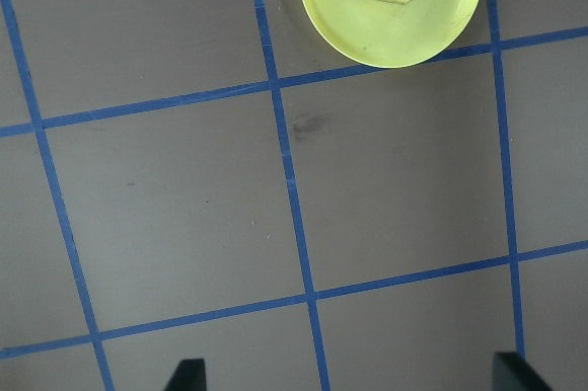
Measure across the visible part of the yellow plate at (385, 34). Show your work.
Physical size ≈ 17.2 cm
Edge pixels: (305, 8), (475, 8)
Size in the image = 475 − 305 = 170 px
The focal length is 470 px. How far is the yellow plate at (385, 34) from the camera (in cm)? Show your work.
Depth = focal length × physical size / size in the image = 470 × 17.2 / 170 = 47.6 cm
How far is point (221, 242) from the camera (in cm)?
51.5
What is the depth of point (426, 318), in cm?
55.1
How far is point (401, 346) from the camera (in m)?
0.556
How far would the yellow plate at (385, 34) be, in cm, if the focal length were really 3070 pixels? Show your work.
Depth = focal length × physical size / size in the image = 3070 × 17.2 / 170 = 310.6 cm
